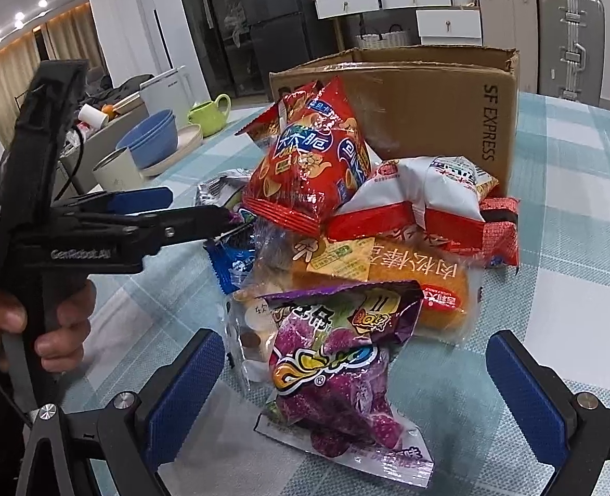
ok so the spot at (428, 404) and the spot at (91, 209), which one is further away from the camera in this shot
the spot at (91, 209)

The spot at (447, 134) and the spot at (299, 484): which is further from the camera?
the spot at (447, 134)

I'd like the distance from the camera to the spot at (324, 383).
approximately 10 cm

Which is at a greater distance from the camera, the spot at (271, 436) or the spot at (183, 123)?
the spot at (183, 123)

